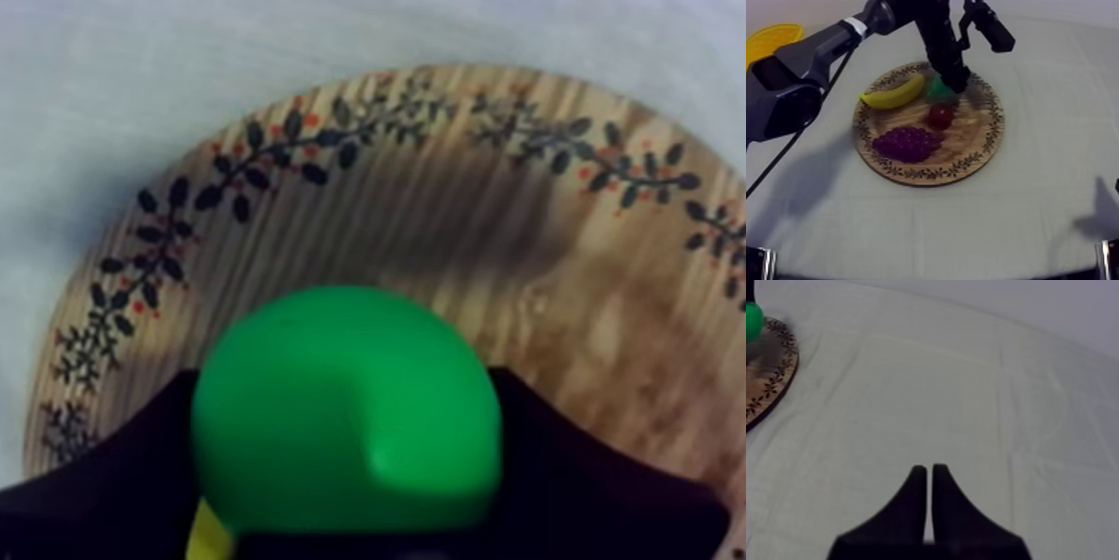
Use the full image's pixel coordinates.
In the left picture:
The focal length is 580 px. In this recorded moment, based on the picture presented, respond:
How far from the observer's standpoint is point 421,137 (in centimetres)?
17.7

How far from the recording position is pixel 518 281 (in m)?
0.18

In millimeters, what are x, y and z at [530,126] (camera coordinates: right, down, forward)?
(51, -49, 176)

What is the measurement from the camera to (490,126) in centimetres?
17.6

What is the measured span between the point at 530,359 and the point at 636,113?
0.300ft

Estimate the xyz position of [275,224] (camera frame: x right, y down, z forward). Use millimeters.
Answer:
(-30, -18, 179)

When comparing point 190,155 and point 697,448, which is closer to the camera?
point 190,155

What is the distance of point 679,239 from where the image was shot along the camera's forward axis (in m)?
0.18

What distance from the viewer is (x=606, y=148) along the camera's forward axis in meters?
0.18

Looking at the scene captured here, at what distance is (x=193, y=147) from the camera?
180 mm

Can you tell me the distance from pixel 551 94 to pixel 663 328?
91 millimetres

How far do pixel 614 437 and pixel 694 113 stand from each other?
0.12 meters

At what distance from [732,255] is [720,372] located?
0.04m

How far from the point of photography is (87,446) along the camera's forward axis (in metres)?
0.18

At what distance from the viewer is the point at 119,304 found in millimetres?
179
